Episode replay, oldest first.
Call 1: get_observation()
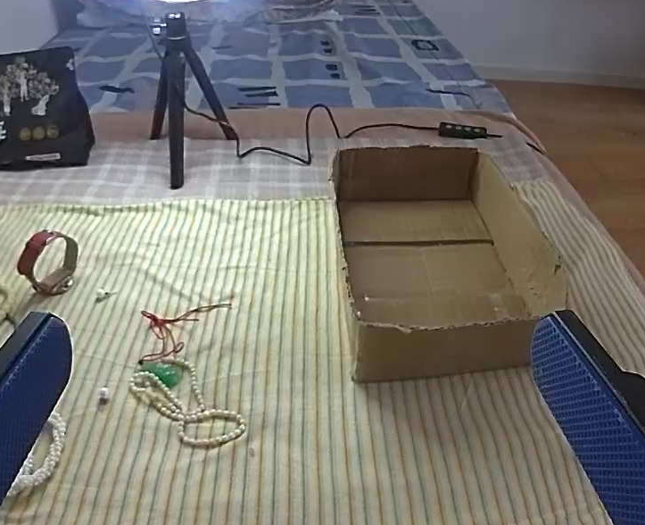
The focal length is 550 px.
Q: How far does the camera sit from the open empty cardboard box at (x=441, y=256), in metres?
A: 0.522
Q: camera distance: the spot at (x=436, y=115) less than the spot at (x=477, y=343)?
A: No
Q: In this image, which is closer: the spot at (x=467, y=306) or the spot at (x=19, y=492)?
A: spot at (x=19, y=492)
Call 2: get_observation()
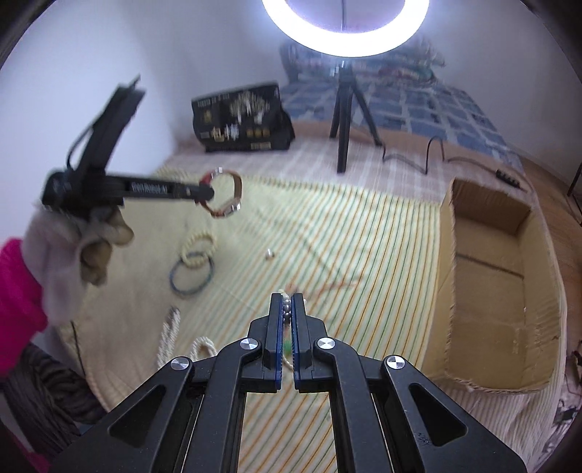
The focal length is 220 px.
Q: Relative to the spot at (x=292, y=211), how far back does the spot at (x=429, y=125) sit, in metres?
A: 0.166
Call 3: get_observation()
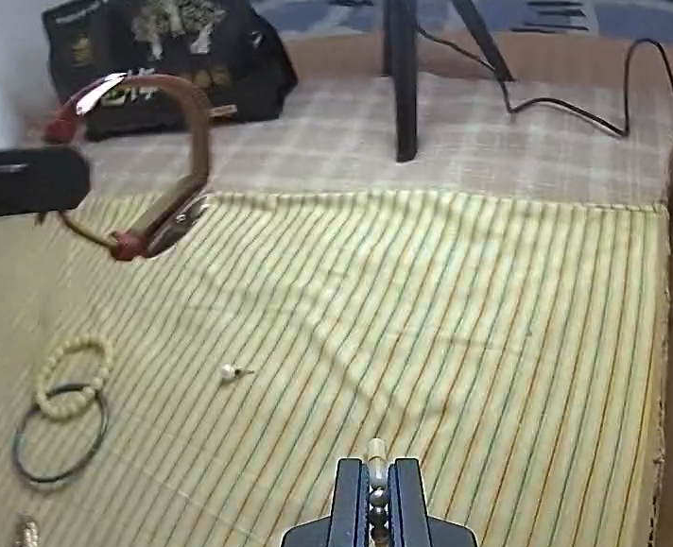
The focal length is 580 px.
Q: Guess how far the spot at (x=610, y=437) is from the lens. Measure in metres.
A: 0.233
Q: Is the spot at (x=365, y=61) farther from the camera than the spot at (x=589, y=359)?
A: Yes
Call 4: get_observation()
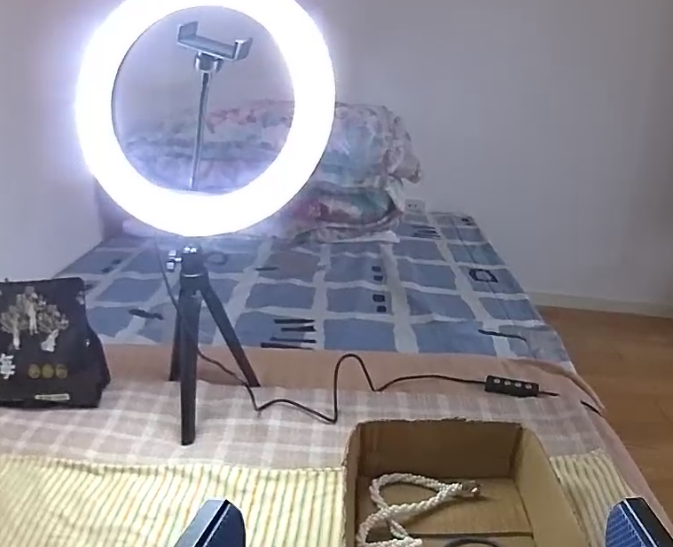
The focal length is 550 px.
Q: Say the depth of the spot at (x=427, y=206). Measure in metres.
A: 1.780
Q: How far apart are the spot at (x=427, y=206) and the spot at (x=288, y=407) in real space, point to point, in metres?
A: 1.275
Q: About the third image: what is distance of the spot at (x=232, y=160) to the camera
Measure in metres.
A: 0.459
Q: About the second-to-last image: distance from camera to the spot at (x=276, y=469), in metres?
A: 0.265
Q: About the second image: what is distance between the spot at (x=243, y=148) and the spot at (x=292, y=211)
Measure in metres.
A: 0.244
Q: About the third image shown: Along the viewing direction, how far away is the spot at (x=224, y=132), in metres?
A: 0.500
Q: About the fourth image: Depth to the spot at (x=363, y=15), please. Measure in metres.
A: 1.600
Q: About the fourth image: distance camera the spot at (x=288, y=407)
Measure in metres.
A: 0.614
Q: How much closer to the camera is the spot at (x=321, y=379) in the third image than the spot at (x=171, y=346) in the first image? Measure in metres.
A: 0.131
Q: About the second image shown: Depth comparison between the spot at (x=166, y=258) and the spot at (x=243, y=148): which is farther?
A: spot at (x=243, y=148)
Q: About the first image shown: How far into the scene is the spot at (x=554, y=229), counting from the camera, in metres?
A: 0.557
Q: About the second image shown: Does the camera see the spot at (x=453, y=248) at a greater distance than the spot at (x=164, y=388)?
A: Yes
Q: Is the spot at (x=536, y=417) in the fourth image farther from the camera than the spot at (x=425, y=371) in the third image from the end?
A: Yes
